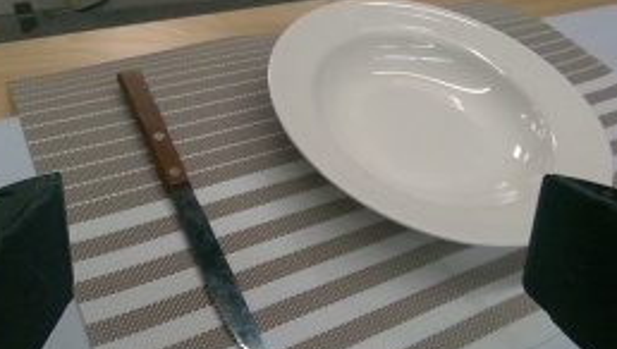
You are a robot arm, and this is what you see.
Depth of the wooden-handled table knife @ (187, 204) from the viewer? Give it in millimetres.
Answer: 275
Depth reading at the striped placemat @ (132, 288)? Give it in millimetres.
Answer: 240
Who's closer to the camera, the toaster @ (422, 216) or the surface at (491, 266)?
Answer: No toaster in this image.
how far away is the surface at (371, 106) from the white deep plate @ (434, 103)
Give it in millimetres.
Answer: 47
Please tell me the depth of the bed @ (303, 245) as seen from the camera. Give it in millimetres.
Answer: Not in view.
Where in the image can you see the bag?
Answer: Not found.
